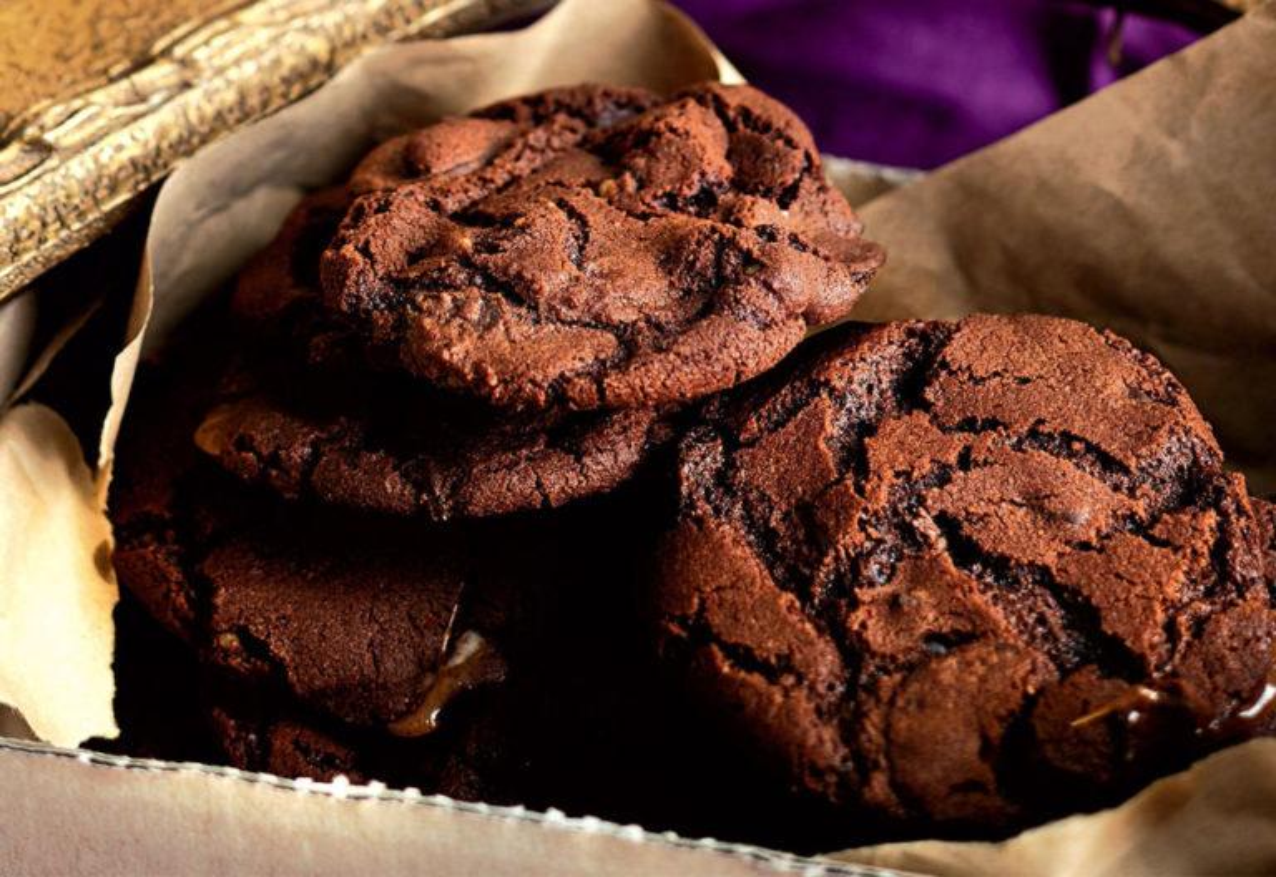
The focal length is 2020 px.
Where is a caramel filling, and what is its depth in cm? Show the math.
Position in the image: (451, 683)
Endpoints: (399, 736), (490, 645)
Size in pixels = sqrt((490 - 399)^2 + (736 - 645)^2) = 129 px
Real size ≈ 2.0 cm
Depth = focal length * real size / size in pixels = 2020 * 2.0 / 129 = 31.3 cm
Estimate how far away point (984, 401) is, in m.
0.31
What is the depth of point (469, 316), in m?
0.29
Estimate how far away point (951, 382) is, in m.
0.31
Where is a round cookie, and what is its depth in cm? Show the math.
Position in the image: (600, 253)
Endpoints: (321, 278), (859, 228)
Size in pixels = sqrt((859 - 321)^2 + (278 - 228)^2) = 540 px
Real size ≈ 8.0 cm
Depth = focal length * real size / size in pixels = 2020 * 8.0 / 540 = 29.9 cm
